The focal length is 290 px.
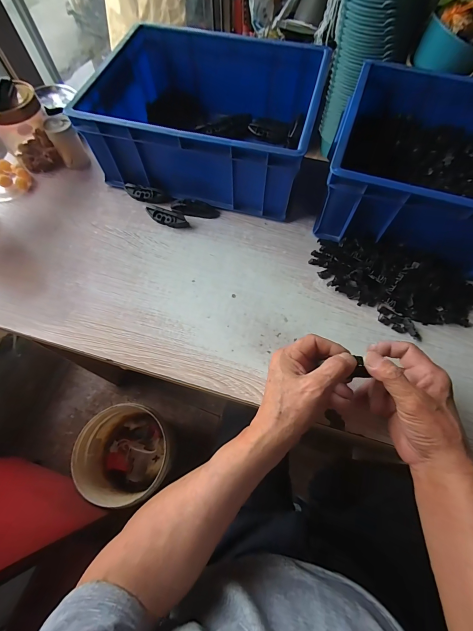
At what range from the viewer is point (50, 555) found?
498 millimetres

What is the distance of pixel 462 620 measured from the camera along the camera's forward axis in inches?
9.44

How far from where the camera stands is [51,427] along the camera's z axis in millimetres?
1042

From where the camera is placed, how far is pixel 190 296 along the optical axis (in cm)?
42.5

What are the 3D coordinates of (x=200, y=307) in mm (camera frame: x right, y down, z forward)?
(-52, -11, 416)

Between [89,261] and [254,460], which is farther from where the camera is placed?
[89,261]

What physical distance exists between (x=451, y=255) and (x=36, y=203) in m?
0.668

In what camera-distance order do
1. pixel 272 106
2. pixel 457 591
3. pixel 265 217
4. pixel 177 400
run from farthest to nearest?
pixel 177 400 → pixel 272 106 → pixel 265 217 → pixel 457 591

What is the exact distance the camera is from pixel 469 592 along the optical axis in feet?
0.783

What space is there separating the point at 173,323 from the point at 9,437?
1044mm

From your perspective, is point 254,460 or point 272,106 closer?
point 254,460

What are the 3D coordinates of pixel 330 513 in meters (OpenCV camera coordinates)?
(0.235, 0.497, 0.722)

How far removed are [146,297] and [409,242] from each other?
0.378 metres

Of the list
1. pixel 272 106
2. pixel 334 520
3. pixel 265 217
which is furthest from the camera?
pixel 334 520

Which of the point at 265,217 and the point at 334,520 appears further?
the point at 334,520

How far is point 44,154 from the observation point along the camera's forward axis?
0.513 meters

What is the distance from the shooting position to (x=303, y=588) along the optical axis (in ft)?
0.991

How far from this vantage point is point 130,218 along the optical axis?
1.587 feet

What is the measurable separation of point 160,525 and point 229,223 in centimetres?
41.6

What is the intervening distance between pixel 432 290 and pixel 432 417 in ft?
0.659

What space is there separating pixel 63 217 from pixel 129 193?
0.122m

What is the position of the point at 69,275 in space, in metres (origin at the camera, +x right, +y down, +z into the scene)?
(-0.252, -0.060, 0.434)

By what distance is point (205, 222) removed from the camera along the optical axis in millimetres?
479
